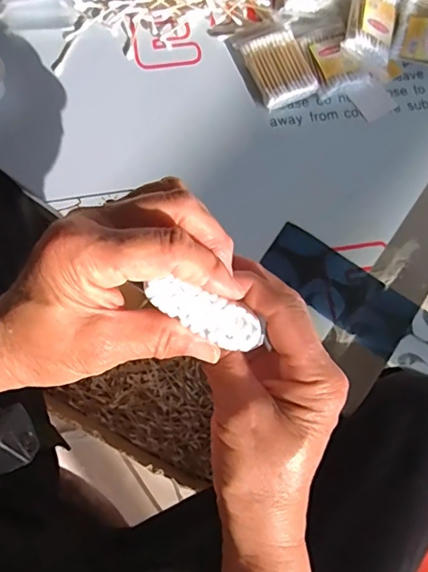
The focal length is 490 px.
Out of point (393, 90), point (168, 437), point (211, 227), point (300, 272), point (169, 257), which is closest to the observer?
point (169, 257)

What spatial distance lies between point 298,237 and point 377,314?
10.2 centimetres

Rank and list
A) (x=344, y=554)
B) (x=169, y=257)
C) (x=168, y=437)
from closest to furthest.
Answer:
(x=169, y=257), (x=344, y=554), (x=168, y=437)

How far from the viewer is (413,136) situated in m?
0.500

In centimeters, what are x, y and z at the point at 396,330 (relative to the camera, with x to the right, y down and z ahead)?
(16.7, 4.0, 44.9)

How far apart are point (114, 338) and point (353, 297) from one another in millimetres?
296

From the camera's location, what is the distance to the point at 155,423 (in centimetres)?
82.7

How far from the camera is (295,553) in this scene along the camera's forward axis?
0.755 feet

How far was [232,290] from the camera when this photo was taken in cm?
22.3

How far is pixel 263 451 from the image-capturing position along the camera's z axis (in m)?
0.225

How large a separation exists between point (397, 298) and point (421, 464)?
14.9cm

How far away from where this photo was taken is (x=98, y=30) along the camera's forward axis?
513 mm

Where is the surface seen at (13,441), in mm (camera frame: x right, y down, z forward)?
(-109, 84, 271)

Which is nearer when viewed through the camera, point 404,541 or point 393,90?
point 404,541

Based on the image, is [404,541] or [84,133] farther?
[84,133]

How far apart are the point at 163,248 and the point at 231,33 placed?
407mm

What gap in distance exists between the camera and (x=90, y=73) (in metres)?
0.503

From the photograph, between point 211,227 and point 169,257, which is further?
point 211,227

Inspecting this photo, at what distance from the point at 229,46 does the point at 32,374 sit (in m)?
0.420

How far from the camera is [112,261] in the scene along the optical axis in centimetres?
19.9

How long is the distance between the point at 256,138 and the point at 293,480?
0.361m

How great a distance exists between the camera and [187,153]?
1.636ft

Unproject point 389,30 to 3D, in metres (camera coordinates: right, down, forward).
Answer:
(0.183, -0.265, 0.501)
